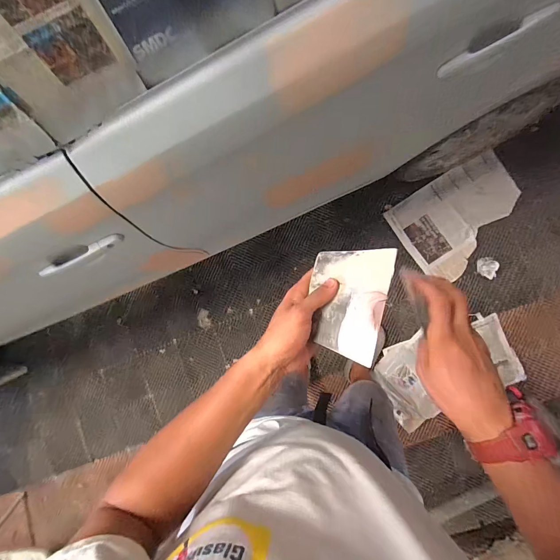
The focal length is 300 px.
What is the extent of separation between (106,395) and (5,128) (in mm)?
1403

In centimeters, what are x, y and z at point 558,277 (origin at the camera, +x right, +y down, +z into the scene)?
(117.3, -1.0, 128.2)

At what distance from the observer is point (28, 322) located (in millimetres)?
1300

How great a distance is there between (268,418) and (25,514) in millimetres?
1665

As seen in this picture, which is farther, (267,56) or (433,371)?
(267,56)

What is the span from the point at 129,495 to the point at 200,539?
0.128 metres

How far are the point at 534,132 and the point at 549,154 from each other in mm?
108

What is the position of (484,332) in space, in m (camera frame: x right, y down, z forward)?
(0.872, 0.222, 1.297)

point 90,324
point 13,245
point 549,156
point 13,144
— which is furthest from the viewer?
point 90,324

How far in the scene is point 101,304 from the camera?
1465 mm

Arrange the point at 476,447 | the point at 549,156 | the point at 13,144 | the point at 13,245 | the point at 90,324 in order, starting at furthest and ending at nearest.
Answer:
1. the point at 90,324
2. the point at 549,156
3. the point at 13,245
4. the point at 13,144
5. the point at 476,447

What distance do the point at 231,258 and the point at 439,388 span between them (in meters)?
1.158

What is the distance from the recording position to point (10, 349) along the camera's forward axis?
134.2 centimetres

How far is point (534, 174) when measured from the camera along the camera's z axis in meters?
1.254

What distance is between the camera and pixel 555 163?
122.3 cm

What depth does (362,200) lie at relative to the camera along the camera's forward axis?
134.2 centimetres

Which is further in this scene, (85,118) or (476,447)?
(85,118)

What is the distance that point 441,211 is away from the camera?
1345mm

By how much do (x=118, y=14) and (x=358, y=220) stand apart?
45.46 inches

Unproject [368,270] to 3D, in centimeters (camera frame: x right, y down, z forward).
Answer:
(11.2, -1.3, 38.5)

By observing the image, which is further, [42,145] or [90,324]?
[90,324]

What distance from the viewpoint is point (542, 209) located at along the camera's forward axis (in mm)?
1264

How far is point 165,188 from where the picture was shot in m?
0.650
